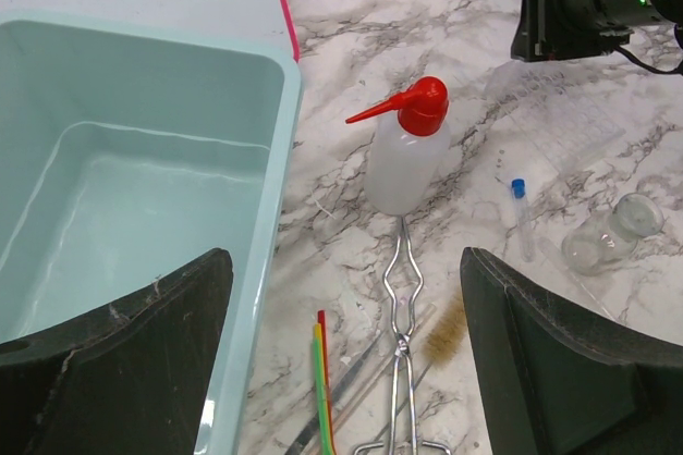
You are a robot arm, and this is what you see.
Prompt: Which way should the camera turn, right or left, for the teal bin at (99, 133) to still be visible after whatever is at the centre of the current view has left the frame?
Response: left

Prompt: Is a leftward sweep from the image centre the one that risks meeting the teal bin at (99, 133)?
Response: yes

